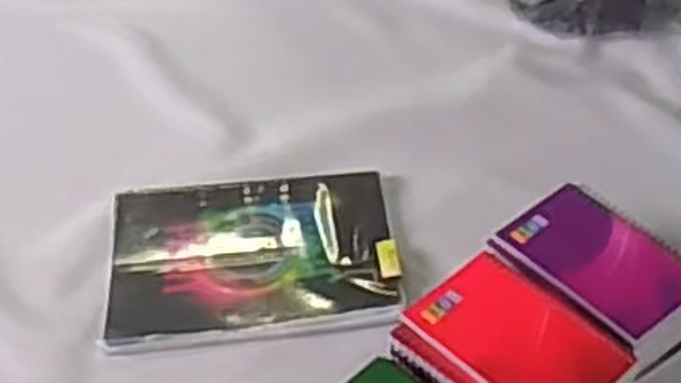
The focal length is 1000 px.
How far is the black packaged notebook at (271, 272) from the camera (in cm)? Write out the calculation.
Edge pixels: (108, 274), (398, 244)
True span: about 23.1 cm
Span in the image = sqrt((398 - 108)^2 + (274 - 244)^2) = 292 px
Distance from the camera = focal length * true span / span in the image = 1000 * 23.1 / 292 = 79.1 cm
